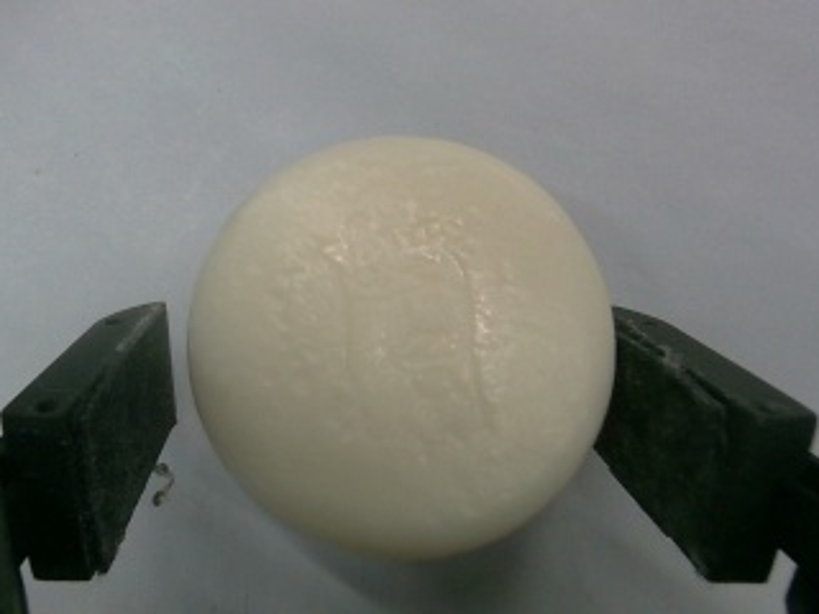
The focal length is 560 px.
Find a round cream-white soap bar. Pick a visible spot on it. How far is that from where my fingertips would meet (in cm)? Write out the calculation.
Where the fingertips would meet: pixel (373, 339), depth ≈ 11.2 cm
Round cream-white soap bar: pixel (400, 338), depth ≈ 6.7 cm
Ahead = object depth − fingertip depth = 6.7 − 11.2 = -4.5 cm
Right of the fingertips ≈ 0.0 cm
Down from the fingertips ≈ -0.3 cm
Straight-line distance = √(ahead² + right² + down²) = √((-4.5)² + 0.0² + (-0.3)²) = 4.5 cm
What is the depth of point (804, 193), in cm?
11.5
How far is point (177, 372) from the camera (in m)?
0.102
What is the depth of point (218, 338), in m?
0.081
